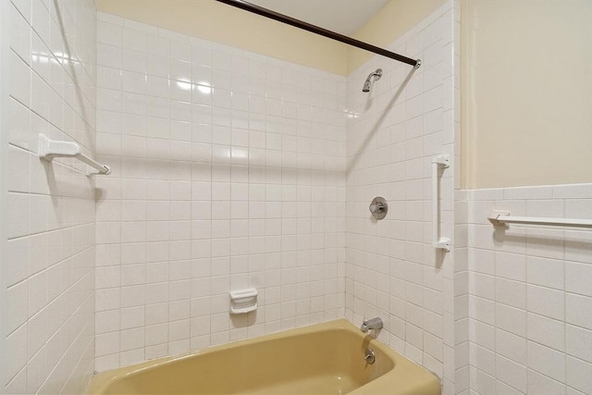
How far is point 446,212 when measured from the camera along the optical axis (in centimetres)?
117

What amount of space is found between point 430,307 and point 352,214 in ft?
2.47

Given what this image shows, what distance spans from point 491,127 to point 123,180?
5.90ft

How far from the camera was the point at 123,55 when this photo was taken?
132 cm

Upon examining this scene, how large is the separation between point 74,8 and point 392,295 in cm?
202

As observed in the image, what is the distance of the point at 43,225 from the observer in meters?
0.72

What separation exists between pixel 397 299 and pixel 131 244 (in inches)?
59.2

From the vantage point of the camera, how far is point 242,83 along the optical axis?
5.16ft

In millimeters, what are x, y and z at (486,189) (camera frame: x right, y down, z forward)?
(840, -37, 1101)

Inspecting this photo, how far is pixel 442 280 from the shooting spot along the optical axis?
46.8 inches

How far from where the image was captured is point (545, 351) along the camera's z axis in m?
0.92

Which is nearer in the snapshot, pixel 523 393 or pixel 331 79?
pixel 523 393

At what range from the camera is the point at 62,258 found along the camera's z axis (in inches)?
33.7

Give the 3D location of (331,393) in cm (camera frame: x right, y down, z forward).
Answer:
(23, 126, 160)

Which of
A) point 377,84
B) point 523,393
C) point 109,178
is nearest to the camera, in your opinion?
point 523,393

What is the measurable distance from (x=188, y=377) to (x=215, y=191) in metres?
1.05

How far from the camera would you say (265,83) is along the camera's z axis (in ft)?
5.38

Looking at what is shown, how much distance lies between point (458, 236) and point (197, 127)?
1483mm

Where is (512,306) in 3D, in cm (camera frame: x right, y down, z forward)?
(88, 44, 101)

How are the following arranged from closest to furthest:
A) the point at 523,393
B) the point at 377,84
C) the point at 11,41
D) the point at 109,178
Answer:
the point at 11,41
the point at 523,393
the point at 109,178
the point at 377,84

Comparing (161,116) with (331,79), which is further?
(331,79)

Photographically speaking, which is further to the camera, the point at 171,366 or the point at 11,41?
the point at 171,366

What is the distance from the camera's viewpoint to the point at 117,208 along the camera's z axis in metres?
1.30
